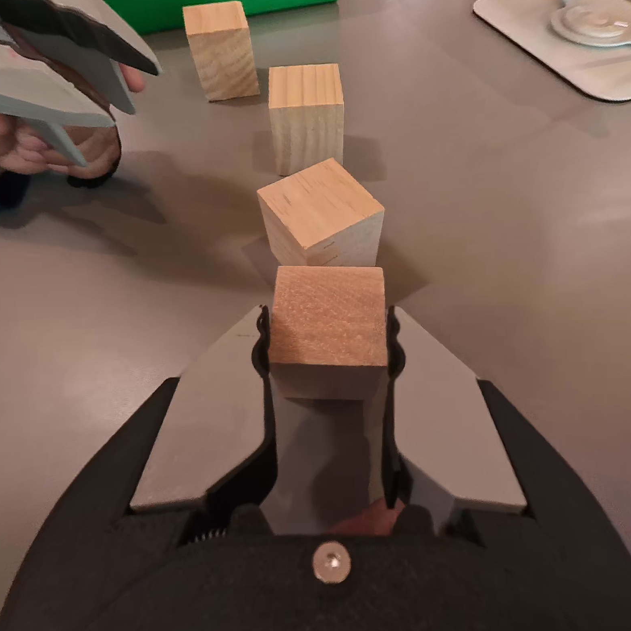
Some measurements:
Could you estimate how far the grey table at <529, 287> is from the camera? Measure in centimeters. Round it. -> roughly 20 centimeters
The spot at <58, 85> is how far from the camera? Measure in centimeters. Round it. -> roughly 14 centimeters
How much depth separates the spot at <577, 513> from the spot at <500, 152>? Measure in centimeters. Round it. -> roughly 22 centimeters
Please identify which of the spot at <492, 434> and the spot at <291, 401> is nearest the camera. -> the spot at <492, 434>
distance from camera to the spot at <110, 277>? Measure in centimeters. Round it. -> roughly 23 centimeters
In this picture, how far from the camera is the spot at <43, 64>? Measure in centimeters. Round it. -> roughly 14 centimeters
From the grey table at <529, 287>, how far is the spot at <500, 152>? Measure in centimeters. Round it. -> roughly 14 centimeters
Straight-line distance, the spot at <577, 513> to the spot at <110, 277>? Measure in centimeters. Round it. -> roughly 26 centimeters
